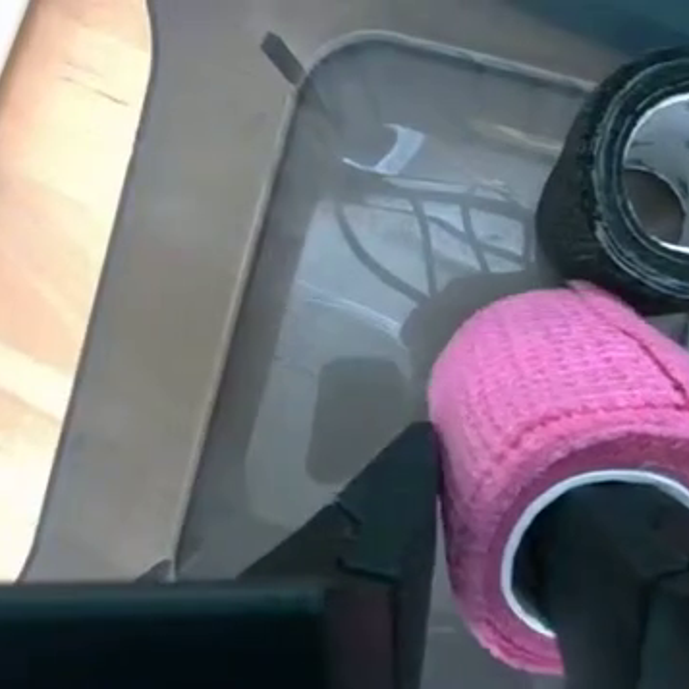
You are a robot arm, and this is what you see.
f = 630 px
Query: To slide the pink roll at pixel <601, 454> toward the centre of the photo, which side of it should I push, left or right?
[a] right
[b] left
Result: [a] right
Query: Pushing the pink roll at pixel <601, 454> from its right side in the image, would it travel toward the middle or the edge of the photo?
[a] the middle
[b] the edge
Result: [a] the middle
